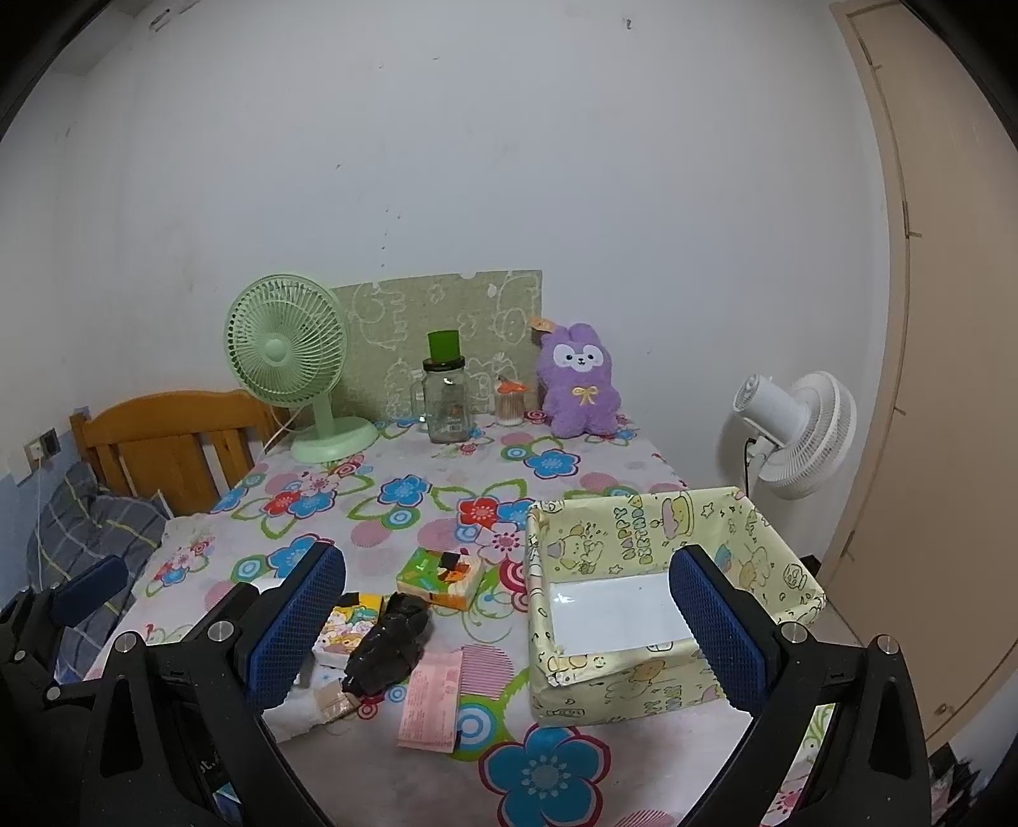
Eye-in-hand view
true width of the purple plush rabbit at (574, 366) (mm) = 121
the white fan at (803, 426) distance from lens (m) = 0.634
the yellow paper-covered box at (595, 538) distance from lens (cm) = 32.4
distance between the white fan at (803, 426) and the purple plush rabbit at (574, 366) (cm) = 50.3
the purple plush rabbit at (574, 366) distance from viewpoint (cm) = 67.7
